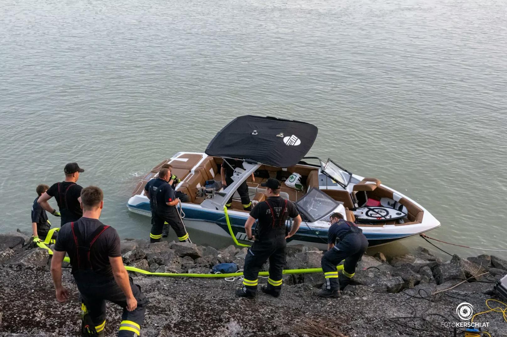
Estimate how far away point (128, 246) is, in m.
8.336
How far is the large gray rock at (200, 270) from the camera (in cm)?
735.2
